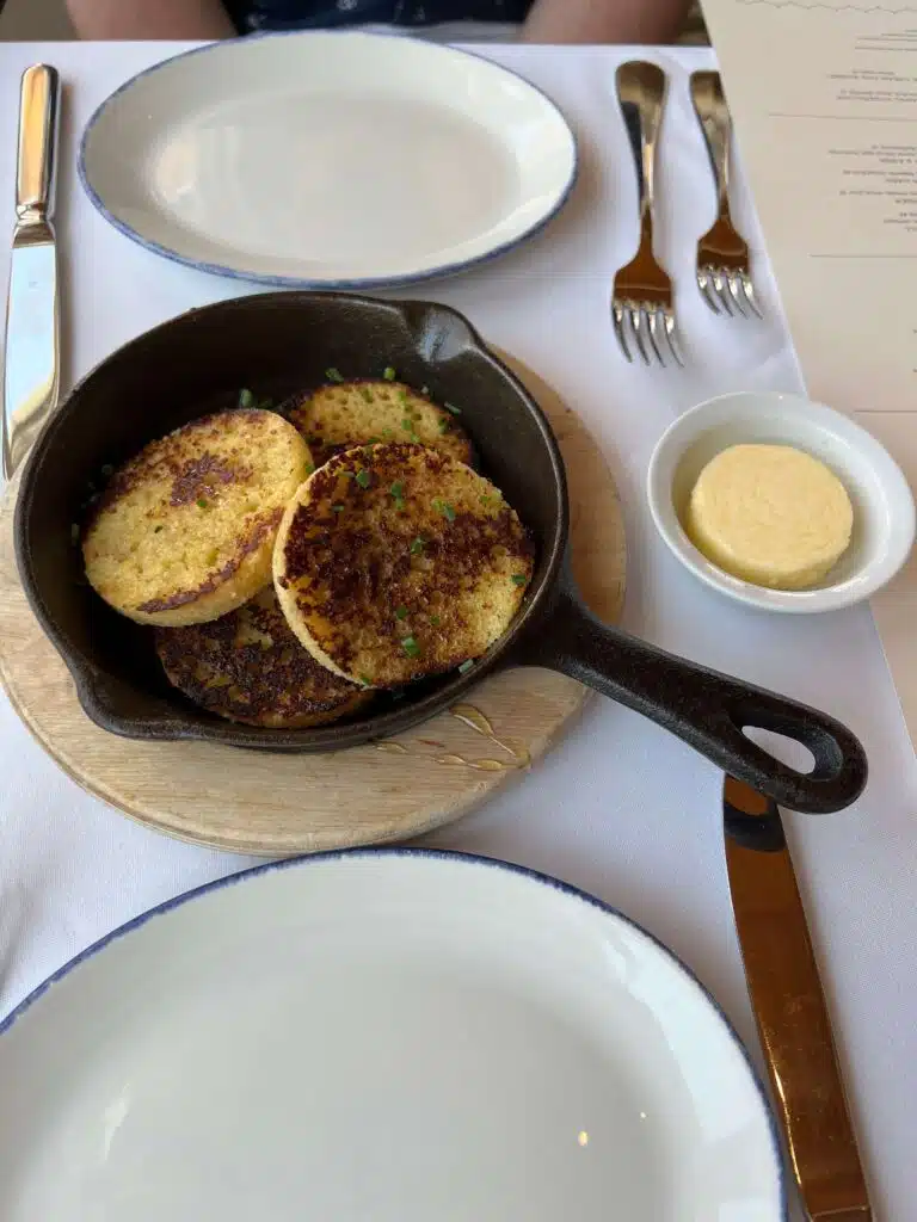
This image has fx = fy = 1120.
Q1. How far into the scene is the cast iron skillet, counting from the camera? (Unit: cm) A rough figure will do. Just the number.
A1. 39

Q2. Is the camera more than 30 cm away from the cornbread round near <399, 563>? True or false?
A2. True.

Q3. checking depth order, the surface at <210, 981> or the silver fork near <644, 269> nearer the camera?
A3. surface at <210, 981>

